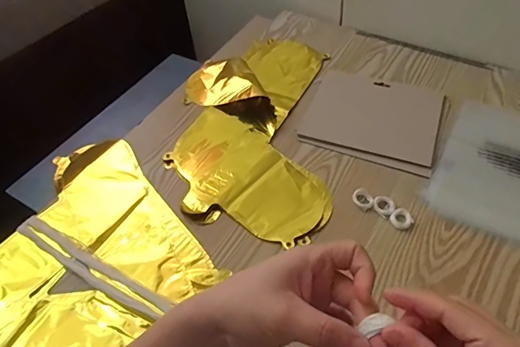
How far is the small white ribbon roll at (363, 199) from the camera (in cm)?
53.2
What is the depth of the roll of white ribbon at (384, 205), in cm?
52.4
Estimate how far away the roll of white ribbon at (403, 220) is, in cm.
51.0
